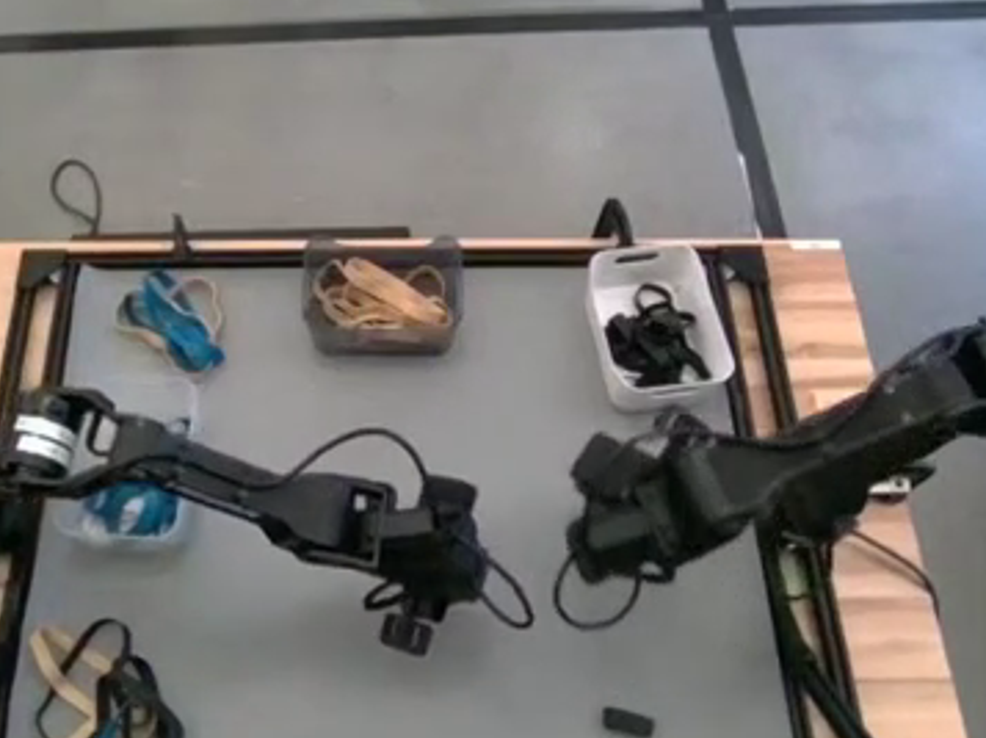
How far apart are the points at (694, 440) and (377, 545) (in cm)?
33.4
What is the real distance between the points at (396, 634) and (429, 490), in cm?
15.2
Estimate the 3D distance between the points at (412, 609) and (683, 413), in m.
0.337
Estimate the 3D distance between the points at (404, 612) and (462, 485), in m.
0.144
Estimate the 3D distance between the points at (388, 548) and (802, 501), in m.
0.438
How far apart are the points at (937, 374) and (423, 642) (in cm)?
51.4
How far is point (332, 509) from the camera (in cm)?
78.7
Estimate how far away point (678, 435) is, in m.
0.866
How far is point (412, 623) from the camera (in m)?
0.890
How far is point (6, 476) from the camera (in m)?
0.703
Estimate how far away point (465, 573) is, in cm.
85.5
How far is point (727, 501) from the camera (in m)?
0.693
